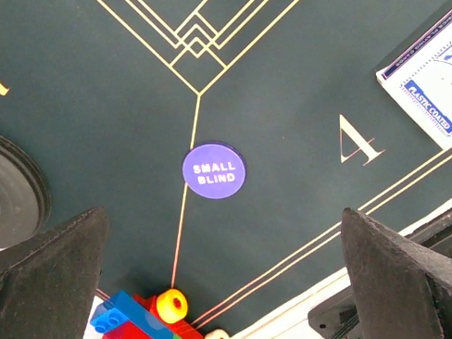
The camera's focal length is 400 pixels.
(1) The yellow disc @ (x=171, y=302): still ahead of the fingertips after they advance 3 centimeters in the direction they face? Return a boolean.
Solution: True
(2) quick check: the yellow disc @ (x=171, y=302) left or right of the tool tip
Solution: Left
